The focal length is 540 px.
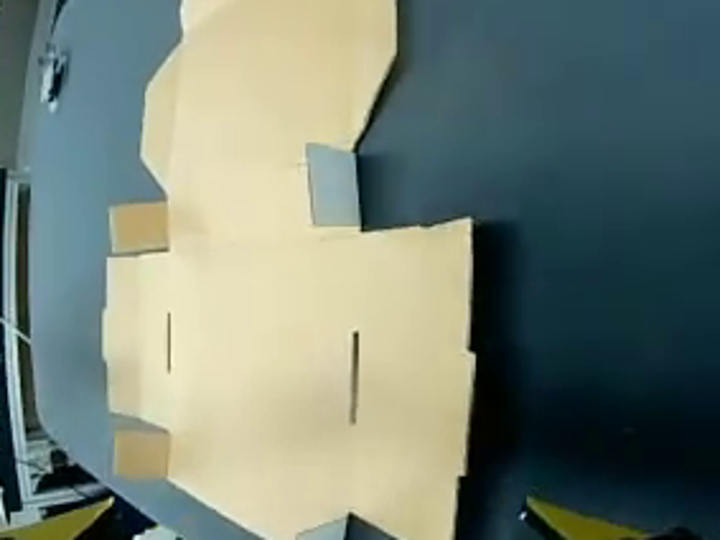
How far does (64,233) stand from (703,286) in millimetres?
647

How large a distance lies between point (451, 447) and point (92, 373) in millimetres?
448

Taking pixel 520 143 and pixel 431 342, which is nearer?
pixel 520 143

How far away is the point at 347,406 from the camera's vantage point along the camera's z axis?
0.256m

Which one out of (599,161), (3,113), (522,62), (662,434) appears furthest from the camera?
(3,113)

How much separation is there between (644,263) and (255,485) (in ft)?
0.828

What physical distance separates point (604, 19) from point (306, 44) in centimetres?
17.0

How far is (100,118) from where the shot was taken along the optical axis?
0.523 meters

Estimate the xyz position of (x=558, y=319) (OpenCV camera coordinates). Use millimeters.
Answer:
(72, 17, 186)

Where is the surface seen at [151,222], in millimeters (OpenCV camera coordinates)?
(-156, -38, 383)

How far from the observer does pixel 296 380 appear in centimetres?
28.3

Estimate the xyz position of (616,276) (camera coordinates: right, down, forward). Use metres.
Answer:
(0.089, 0.000, 0.171)

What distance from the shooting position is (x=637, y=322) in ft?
0.542

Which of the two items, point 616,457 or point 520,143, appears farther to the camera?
point 520,143

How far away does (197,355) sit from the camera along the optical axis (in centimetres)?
35.5

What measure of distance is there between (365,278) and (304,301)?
4.4cm

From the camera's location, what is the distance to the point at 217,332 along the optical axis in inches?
13.34

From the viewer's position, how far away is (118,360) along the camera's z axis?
0.424 m

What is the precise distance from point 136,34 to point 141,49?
3.2 cm

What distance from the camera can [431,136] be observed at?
0.229m

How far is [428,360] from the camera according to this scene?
22.4 centimetres

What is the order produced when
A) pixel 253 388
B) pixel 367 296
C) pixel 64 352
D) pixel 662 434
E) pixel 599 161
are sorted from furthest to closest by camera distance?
1. pixel 64 352
2. pixel 253 388
3. pixel 367 296
4. pixel 599 161
5. pixel 662 434

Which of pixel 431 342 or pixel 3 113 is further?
pixel 3 113
